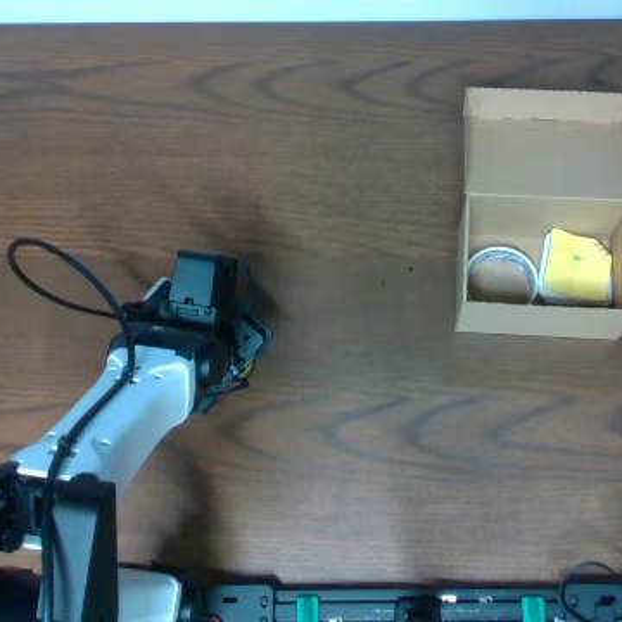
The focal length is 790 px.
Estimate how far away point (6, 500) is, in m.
0.467
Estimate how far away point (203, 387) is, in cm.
65.7
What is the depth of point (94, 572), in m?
0.436
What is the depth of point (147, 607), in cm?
62.3
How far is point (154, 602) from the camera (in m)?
0.637
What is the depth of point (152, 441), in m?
0.571
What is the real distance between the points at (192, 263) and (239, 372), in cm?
16.1
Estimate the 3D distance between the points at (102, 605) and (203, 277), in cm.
31.5
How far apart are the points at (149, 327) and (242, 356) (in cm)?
17.8
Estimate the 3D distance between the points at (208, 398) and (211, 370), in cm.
17.6
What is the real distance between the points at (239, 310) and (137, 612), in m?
0.341
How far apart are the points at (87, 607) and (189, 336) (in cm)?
25.6
